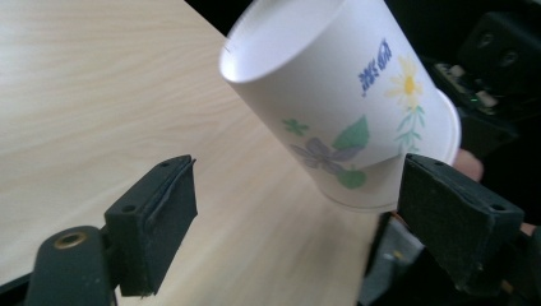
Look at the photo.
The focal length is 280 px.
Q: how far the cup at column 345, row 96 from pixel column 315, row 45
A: 1.8 cm
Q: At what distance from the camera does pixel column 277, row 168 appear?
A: 34.0 cm
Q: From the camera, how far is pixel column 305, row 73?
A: 7.7 cm
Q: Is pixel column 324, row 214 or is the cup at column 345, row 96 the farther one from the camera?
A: pixel column 324, row 214
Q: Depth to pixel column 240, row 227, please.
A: 25.7 cm
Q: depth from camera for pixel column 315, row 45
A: 7.3 cm
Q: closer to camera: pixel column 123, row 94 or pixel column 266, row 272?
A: pixel column 266, row 272
